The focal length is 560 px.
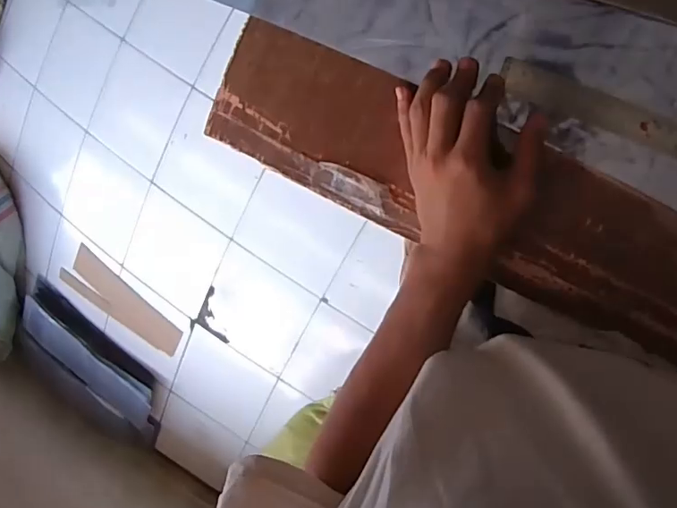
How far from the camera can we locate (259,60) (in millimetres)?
452

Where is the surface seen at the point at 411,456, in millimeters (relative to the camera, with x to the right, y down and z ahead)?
(36, 113, 295)

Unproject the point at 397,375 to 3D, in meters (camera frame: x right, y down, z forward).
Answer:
(0.041, 0.089, 0.398)

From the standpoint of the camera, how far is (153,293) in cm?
182.6

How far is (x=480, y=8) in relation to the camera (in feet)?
1.248

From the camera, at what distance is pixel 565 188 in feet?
1.340

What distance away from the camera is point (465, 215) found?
0.377m

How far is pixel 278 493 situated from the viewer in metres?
0.347

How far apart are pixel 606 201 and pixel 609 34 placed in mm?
133

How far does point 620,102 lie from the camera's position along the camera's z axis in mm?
363

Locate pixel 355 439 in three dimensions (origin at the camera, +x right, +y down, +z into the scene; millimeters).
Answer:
(7, 132, 384)

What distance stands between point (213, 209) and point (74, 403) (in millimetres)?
1089

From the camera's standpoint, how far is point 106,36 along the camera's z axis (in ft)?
5.357

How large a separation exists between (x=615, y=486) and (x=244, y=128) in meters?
0.395

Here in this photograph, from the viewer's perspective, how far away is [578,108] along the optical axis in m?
0.378
